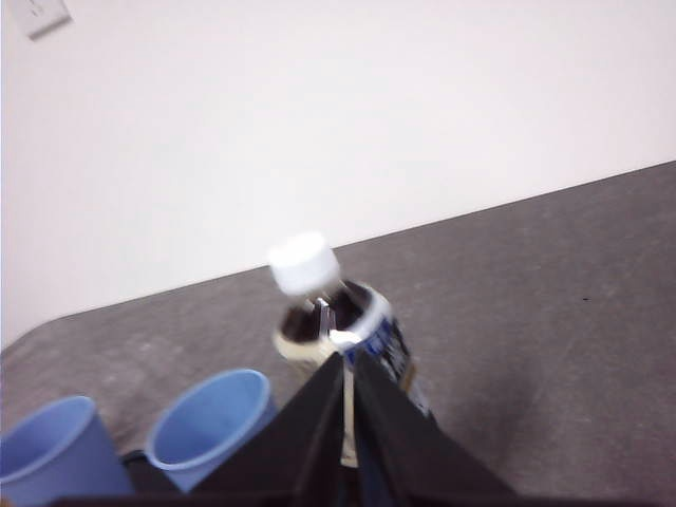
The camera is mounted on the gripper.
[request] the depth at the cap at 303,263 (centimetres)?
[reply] 23 centimetres
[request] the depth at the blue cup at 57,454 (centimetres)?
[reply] 33 centimetres
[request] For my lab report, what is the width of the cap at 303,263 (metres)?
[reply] 0.03 metres
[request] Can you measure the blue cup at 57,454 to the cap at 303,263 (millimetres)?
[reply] 251 millimetres
